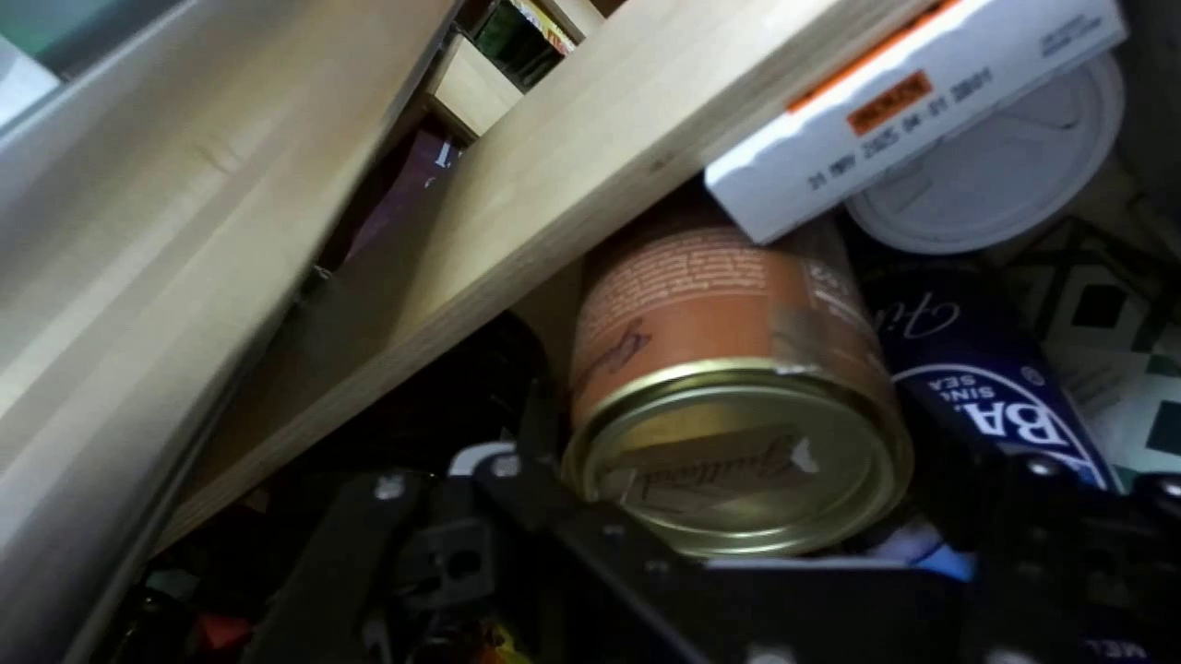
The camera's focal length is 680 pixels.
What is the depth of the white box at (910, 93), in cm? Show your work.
True size ~ 2.0 cm
Edges: (885, 49), (937, 140)
Size in pixels = sqrt((937 - 885)**2 + (140 - 49)**2) = 105 px
Depth = focal length * true size / size in pixels = 680 * 2.0 / 105 = 13.0 cm
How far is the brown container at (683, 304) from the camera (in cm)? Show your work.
True size ~ 6.8 cm
Edges: (570, 364), (892, 389)
Size in pixels = sqrt((892 - 570)**2 + (389 - 364)**2) = 323 px
Depth = focal length * true size / size in pixels = 680 * 6.8 / 323 = 14.3 cm
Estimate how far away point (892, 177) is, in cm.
17.7
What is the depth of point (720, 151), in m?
0.14
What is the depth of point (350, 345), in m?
0.22
